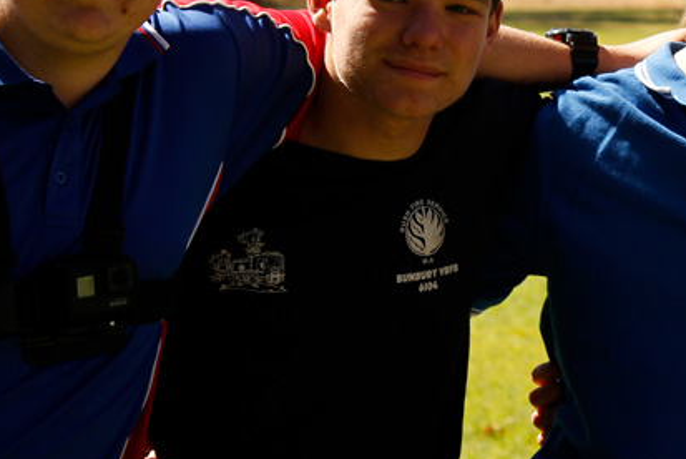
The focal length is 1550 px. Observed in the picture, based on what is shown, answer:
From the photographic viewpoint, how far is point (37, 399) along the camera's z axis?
8.43ft

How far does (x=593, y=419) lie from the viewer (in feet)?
9.97

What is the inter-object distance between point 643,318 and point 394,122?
2.03ft

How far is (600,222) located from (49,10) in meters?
1.15

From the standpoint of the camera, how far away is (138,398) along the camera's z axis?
274 centimetres

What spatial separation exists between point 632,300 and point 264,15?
954 mm

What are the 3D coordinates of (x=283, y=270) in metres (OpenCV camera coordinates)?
(-0.11, 0.08, 3.02)

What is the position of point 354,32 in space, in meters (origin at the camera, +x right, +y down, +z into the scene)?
(0.02, -0.39, 3.05)

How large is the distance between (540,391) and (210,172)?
977 millimetres

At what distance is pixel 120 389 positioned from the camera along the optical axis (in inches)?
105

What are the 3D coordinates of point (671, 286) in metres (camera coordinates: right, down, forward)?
(0.63, 0.11, 2.96)

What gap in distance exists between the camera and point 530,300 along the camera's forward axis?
10.6 m

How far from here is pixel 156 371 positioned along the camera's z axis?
298 centimetres

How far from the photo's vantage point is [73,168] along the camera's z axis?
261cm

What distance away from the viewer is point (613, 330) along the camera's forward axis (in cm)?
301

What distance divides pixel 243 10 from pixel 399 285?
67cm

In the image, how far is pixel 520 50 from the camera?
347 centimetres

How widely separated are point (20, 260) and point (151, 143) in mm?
326
